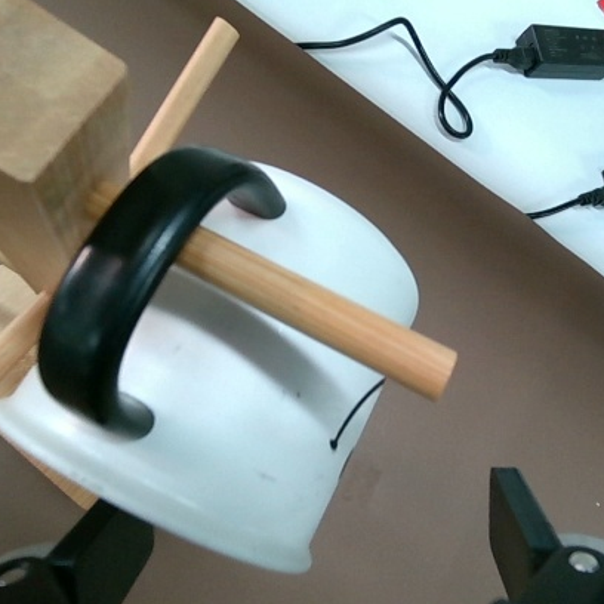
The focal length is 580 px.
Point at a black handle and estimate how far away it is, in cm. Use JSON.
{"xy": [116, 271], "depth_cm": 9.5}
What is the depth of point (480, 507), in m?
0.46
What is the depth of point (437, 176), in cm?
51.7
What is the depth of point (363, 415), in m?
0.16
